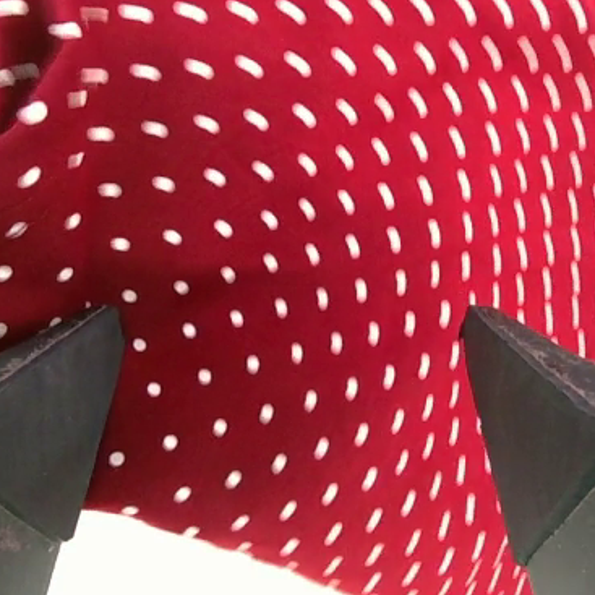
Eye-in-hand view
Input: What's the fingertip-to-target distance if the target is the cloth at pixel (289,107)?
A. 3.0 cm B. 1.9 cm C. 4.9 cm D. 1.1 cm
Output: C
